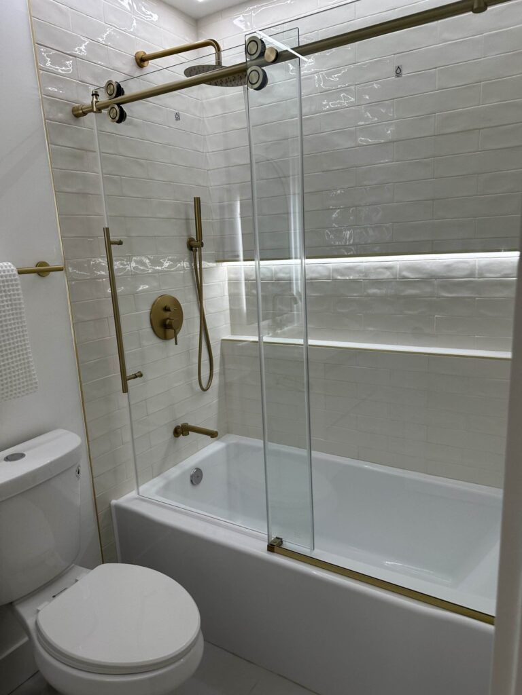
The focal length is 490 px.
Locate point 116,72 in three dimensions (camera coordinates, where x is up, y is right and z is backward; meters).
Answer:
(1.14, -0.59, -2.04)

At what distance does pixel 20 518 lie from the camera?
157cm

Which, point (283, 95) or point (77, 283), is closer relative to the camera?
point (283, 95)

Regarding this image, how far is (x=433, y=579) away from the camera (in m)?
1.80

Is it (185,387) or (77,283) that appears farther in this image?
(185,387)

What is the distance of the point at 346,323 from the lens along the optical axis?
2.24 meters

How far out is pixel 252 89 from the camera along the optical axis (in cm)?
155

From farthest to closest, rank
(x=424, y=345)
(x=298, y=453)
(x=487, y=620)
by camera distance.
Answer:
(x=424, y=345) → (x=298, y=453) → (x=487, y=620)

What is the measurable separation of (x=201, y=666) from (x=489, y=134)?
2.27 metres

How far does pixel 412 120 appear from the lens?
1.96 m

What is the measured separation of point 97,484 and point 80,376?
1.58ft

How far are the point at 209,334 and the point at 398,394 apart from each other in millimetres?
915

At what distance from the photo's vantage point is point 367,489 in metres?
2.22

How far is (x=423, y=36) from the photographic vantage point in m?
1.86

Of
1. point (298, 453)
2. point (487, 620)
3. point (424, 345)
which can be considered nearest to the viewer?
point (487, 620)

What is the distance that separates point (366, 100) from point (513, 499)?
1.97 meters

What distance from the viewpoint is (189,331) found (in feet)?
7.65

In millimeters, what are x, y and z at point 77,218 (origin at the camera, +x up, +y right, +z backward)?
(504, -716, -1924)

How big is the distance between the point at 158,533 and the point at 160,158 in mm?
1583

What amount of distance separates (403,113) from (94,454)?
1882mm

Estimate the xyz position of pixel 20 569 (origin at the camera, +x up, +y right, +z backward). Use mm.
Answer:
(-715, -774, -1588)

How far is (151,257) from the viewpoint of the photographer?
84.6 inches

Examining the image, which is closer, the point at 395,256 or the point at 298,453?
the point at 298,453
